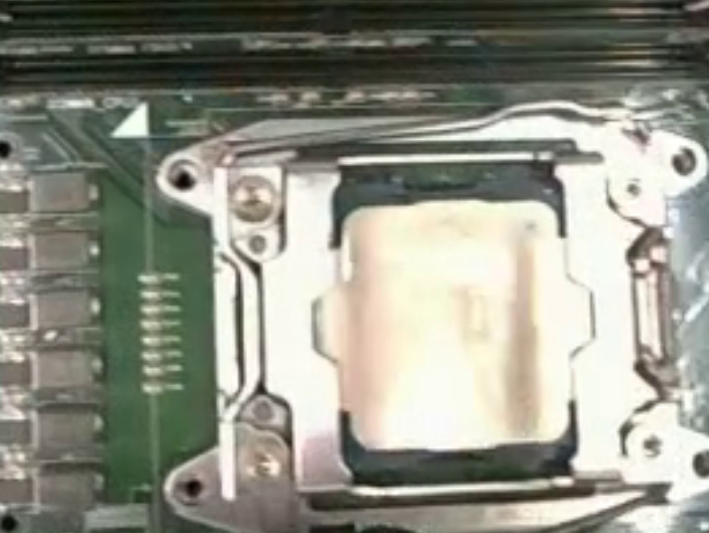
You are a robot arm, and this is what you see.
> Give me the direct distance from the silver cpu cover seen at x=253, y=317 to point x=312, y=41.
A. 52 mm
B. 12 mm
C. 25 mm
A
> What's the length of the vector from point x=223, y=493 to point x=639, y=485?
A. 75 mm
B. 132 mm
A
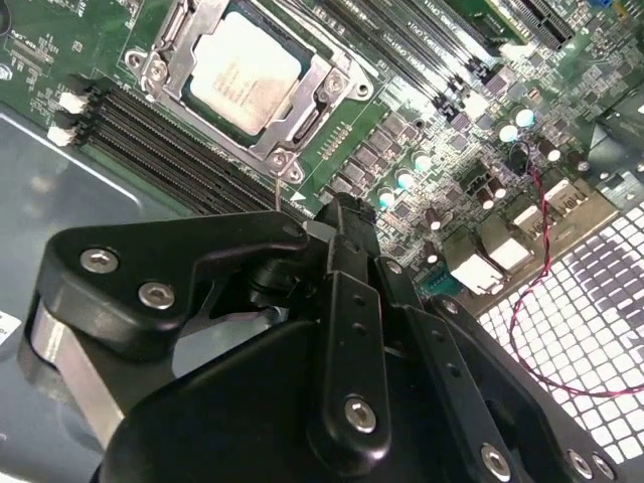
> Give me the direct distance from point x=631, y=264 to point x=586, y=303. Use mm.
23 mm
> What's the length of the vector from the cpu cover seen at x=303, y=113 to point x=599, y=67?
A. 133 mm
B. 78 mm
A
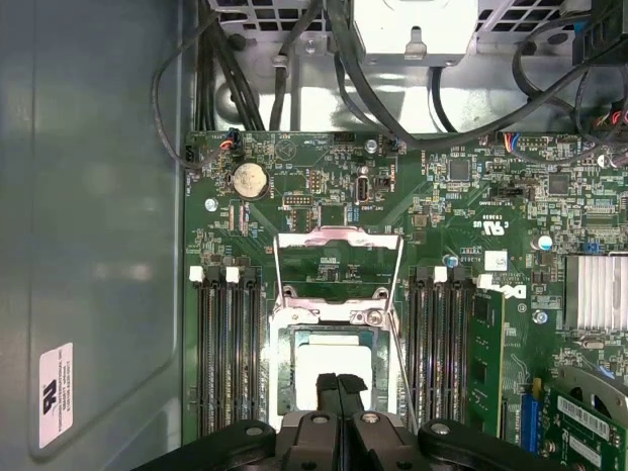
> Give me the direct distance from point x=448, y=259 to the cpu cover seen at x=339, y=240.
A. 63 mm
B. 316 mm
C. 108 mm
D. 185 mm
A
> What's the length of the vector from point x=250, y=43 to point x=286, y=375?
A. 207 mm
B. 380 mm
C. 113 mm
A
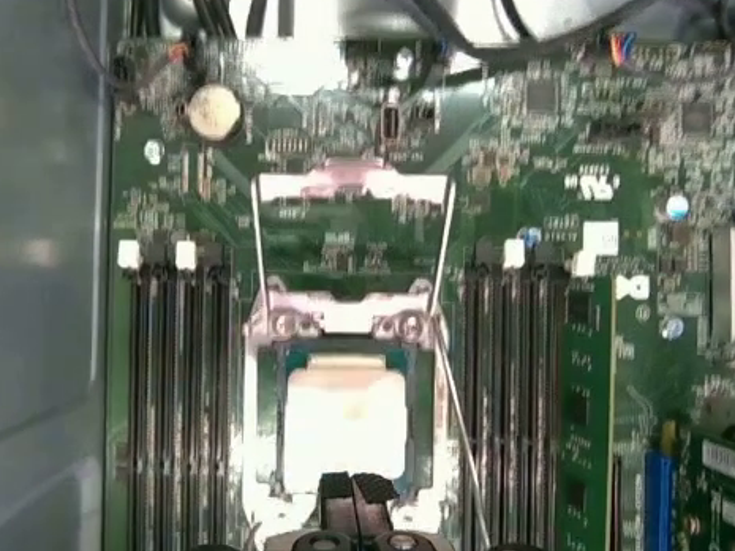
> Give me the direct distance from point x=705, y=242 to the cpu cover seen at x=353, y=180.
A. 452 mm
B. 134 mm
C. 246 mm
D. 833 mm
B
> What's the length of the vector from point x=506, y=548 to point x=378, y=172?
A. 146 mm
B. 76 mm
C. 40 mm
A
